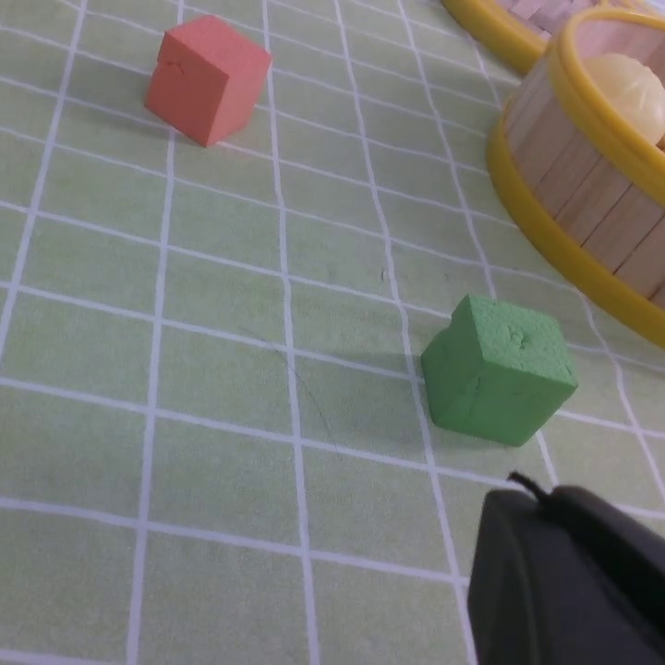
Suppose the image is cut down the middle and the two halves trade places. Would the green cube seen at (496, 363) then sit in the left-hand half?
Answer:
yes
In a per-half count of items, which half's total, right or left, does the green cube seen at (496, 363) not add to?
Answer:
left
